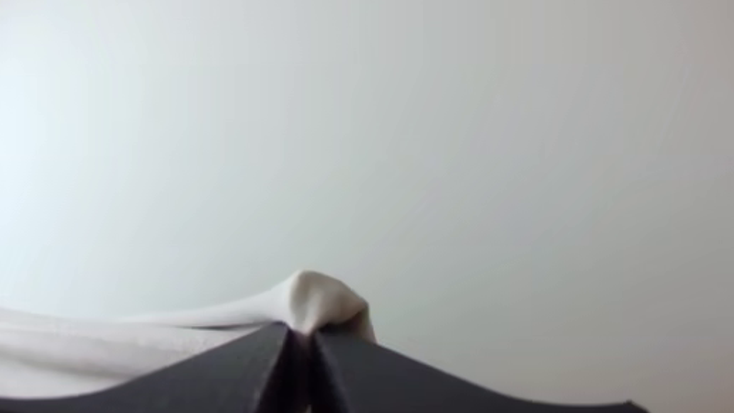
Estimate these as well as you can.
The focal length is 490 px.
Is it the point at [148, 192] or the point at [677, 127] that's closer to the camera? Answer in JSON.
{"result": "point at [677, 127]"}
Tell me the distance from the viewpoint to the point at [672, 210]. (in inches) Answer in JSON.
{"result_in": 22.0}
depth of the point at [198, 243]
(in inches) Answer in JSON.
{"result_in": 26.1}
please estimate depth for the point at [47, 104]
(in inches) Answer in JSON.
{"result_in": 28.5}
Please report the distance between the lens and the point at [122, 31]. (in inches) Answer in JSON.
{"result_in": 27.5}
Compute the depth of the point at [643, 311] in camera coordinates. (in inches) Answer in JSON.
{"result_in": 22.4}
